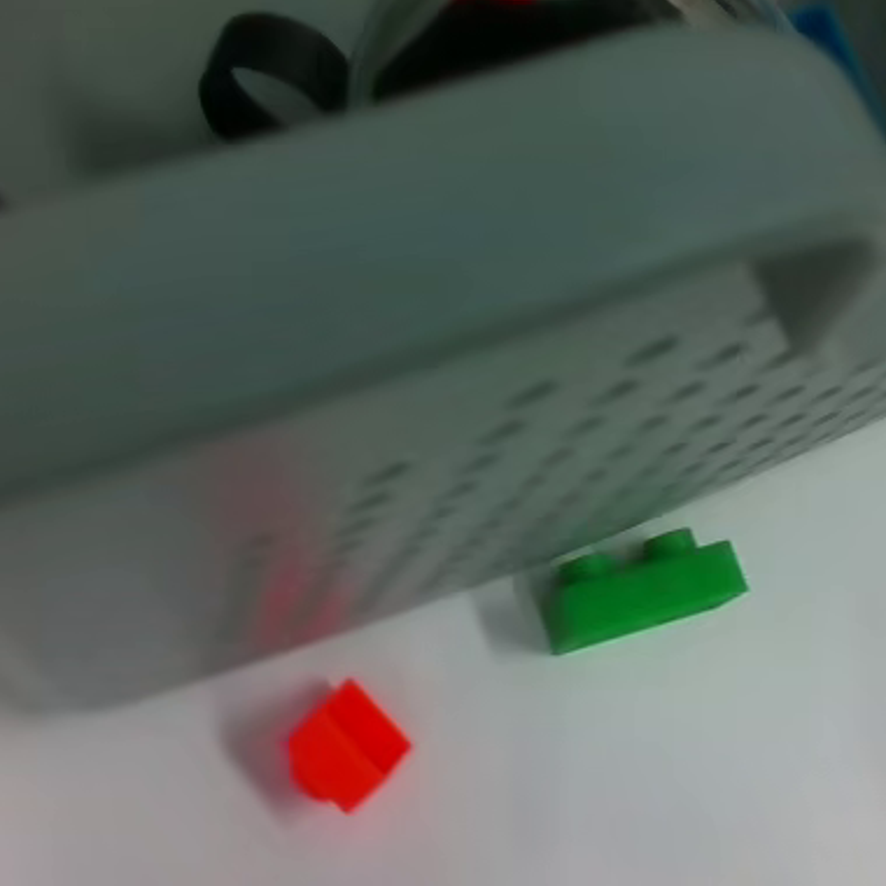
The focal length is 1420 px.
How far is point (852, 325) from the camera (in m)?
0.091
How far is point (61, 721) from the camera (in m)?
0.229
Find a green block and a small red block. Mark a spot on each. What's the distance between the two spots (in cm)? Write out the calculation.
Green block: at (602, 602), depth ≈ 23.6 cm
Small red block: at (348, 744), depth ≈ 22.3 cm
Gap in the image plane ≈ 4.6 cm
Depth gap = 23.6 − 22.3 = 1.3 cm
Total distance = √(gap in the image plane² + depth gap²) = √(4.6² + 1.3²) = 4.8 cm
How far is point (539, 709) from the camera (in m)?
0.242
